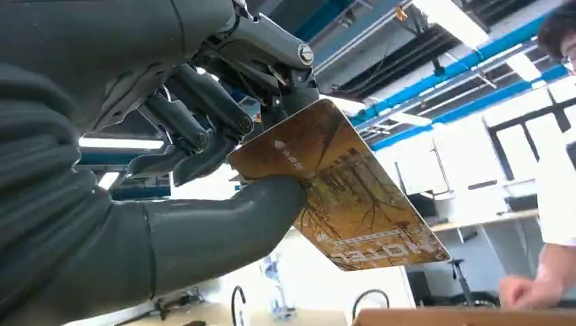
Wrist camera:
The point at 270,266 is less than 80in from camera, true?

Yes.

